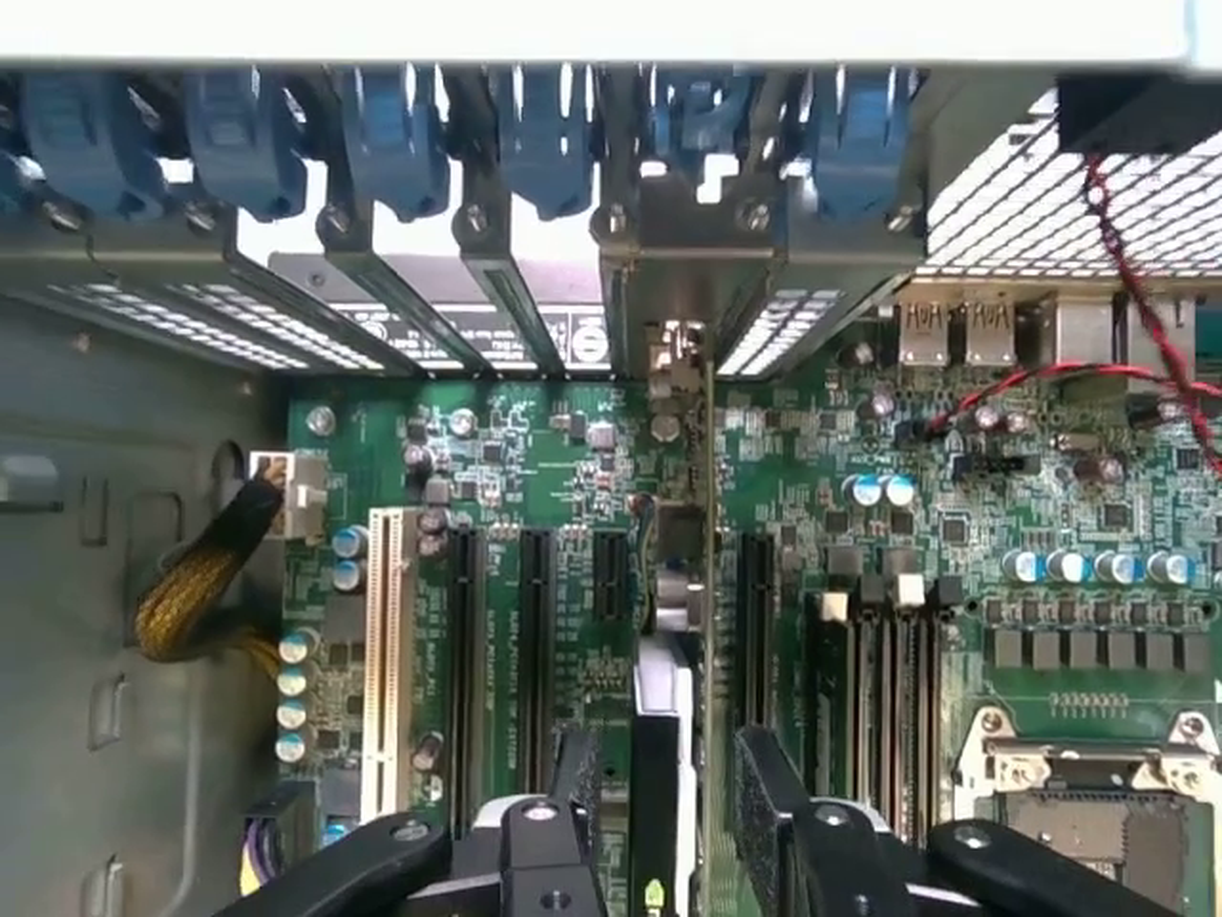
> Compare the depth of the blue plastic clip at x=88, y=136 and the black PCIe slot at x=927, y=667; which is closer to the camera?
the blue plastic clip
